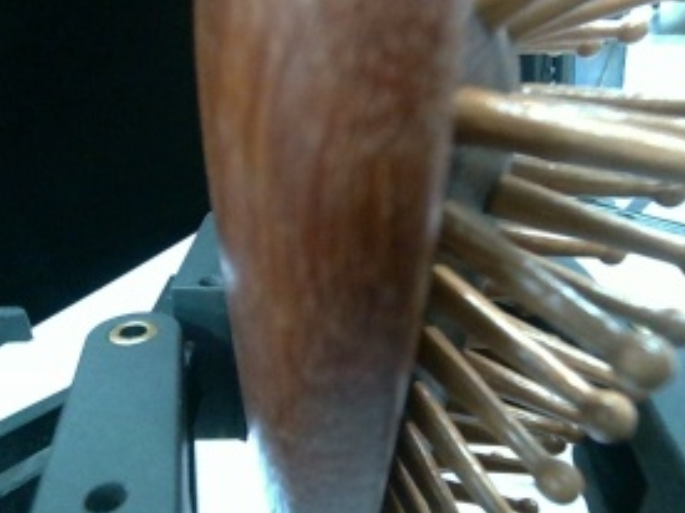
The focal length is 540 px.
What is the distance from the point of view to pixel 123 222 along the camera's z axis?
1.213 metres

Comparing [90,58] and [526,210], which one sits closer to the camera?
[526,210]

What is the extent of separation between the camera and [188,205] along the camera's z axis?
4.241ft

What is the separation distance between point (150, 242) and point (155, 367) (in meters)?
1.279

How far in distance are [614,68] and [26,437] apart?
2127 millimetres

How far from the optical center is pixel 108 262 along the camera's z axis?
1.229 metres

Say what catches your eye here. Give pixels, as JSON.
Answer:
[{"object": "brush", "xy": [332, 205]}]

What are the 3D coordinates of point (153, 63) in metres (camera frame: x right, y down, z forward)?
(-0.400, -0.408, 1.123)

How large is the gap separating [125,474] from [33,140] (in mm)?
1169

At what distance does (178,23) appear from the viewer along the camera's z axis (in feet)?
3.695

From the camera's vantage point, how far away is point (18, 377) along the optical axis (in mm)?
439

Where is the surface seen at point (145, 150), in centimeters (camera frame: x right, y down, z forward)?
(-43.6, -23.4, 118.1)

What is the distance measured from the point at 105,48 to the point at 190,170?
1.051 feet

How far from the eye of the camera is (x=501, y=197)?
65mm

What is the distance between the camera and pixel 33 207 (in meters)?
1.085

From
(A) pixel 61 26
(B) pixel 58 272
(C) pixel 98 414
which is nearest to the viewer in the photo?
(C) pixel 98 414

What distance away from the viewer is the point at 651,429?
0.208 feet

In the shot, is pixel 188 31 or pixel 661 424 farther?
pixel 188 31
